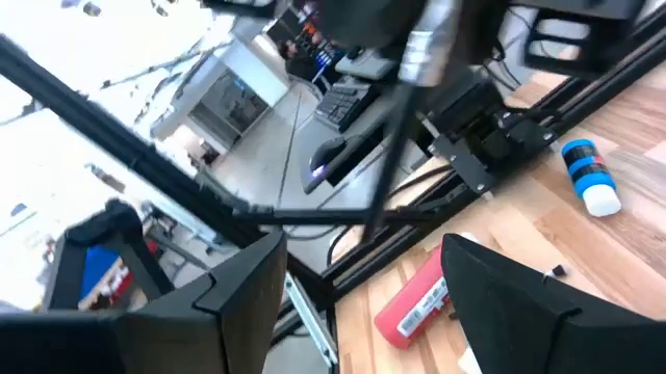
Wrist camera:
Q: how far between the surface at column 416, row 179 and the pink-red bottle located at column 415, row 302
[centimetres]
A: 29.3 cm.
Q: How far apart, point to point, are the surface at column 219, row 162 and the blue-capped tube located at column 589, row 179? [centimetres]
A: 487.1 cm.
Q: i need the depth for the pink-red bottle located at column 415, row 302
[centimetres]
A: 40.1 cm.
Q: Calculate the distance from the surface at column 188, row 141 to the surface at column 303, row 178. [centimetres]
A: 419.1 cm.
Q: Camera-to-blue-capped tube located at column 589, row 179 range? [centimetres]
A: 35.4 cm.
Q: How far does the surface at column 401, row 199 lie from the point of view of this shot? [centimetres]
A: 64.3 cm.
